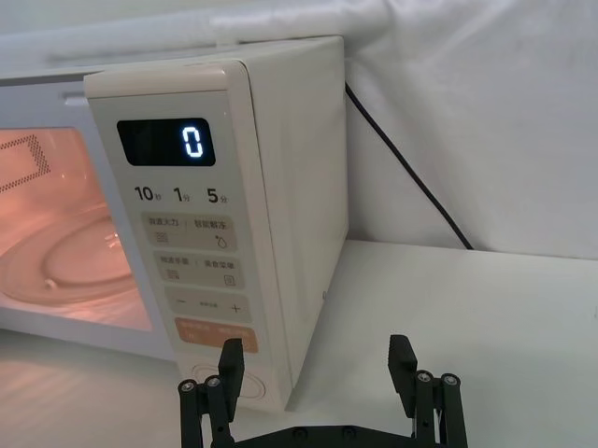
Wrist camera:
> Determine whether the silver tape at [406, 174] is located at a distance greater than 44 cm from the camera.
Not found
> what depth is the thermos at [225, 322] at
Can't see any thermos
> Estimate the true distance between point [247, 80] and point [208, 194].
Approx. 6.0 cm
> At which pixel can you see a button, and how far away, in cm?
[251, 384], 26.0 cm
